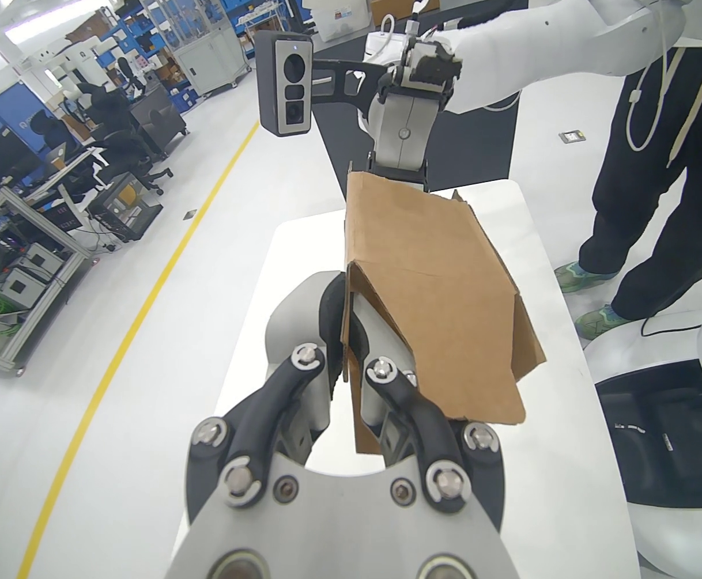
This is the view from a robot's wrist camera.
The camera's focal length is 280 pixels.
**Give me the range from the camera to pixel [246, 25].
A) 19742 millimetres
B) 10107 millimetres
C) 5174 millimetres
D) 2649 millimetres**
C

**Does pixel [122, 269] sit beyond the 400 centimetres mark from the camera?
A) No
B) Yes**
A

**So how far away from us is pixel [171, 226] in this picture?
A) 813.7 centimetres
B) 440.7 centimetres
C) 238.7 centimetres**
C

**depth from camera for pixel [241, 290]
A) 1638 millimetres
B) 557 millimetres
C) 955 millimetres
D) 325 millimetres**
A

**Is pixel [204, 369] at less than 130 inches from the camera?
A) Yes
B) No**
A

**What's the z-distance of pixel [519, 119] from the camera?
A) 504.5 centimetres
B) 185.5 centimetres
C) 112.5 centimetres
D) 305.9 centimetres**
B

